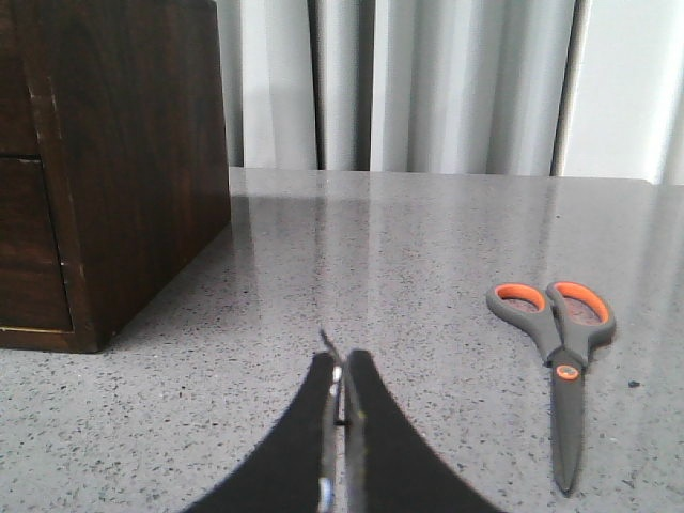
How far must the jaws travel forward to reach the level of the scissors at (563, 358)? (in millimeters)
153 mm
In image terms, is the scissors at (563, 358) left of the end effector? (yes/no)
No
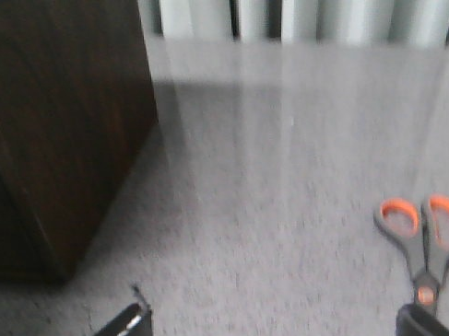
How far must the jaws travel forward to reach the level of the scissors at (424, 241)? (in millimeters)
238 mm
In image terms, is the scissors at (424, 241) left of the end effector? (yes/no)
No
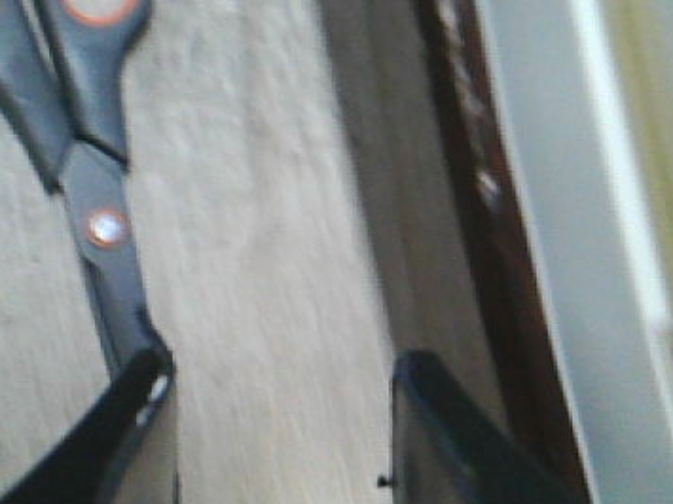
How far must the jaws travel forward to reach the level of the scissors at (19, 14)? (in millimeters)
134 mm
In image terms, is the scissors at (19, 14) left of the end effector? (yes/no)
Yes
